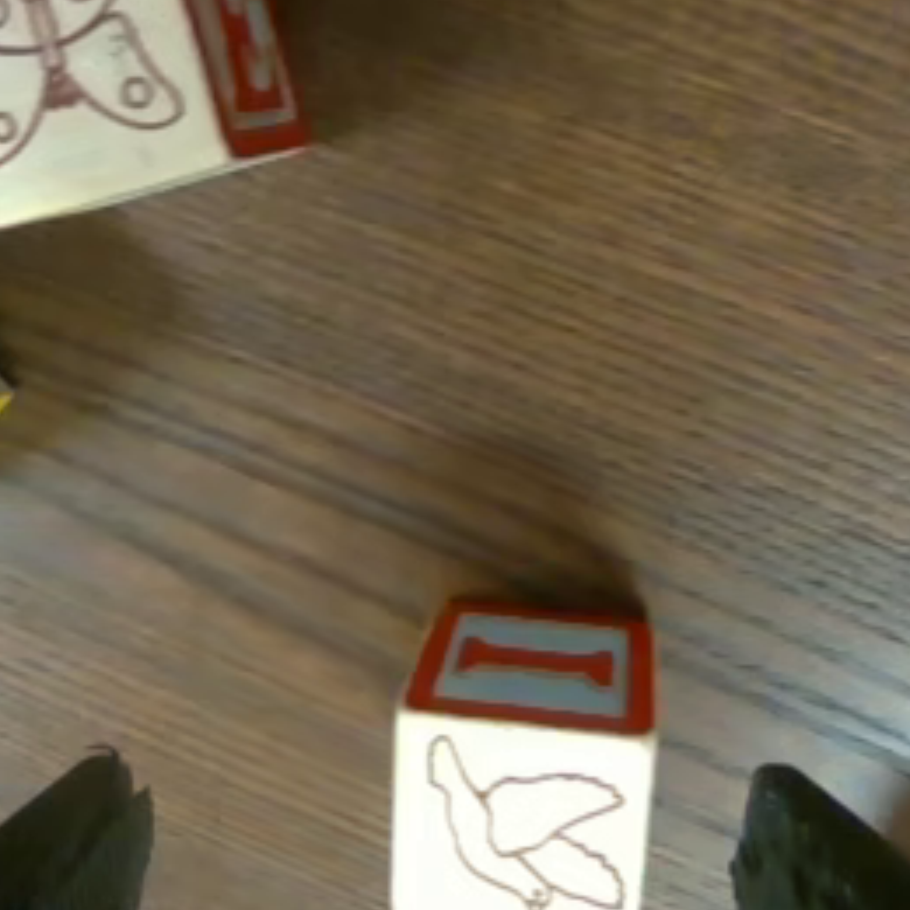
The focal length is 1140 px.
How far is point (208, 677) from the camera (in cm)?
16.8
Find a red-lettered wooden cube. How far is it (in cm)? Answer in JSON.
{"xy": [82, 8], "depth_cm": 11.4}
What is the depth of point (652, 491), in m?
0.149
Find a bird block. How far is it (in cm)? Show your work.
Pixel: (526, 708)
Opposite edges: (396, 763), (650, 790)
Span in pixels = sqrt((650 - 396)^2 + (790 - 763)^2) = 255 px
Actual span: about 2.9 cm
Depth = focal length * actual span / span in pixels = 1140 * 2.9 / 255 = 13.0 cm
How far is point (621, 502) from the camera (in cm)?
15.0
